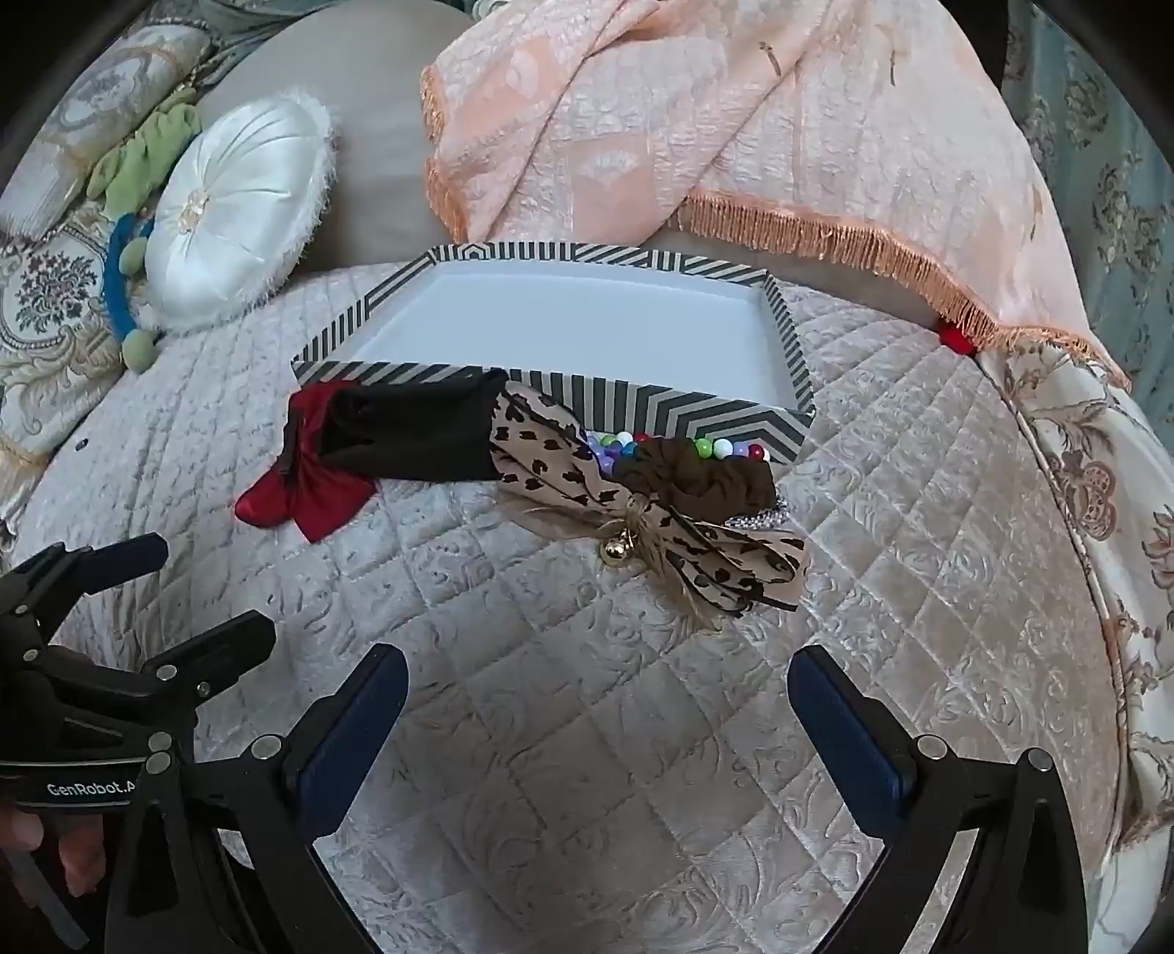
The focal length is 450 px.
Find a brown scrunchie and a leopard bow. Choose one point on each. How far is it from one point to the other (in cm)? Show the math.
Brown scrunchie: at (706, 488), depth ≈ 18.1 cm
Leopard bow: at (544, 461), depth ≈ 18.3 cm
Difference across the image ≈ 6.7 cm
Depth difference = 18.3 − 18.1 = 0.2 cm
Total distance = √(difference across the image² + depth difference²) = √(6.7² + 0.2²) = 6.7 cm
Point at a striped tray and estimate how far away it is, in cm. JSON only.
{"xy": [352, 349], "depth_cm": 30.3}
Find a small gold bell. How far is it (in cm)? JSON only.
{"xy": [613, 551], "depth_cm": 18.4}
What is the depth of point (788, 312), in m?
0.281
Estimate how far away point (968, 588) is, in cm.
17.7
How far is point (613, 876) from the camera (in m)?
0.112
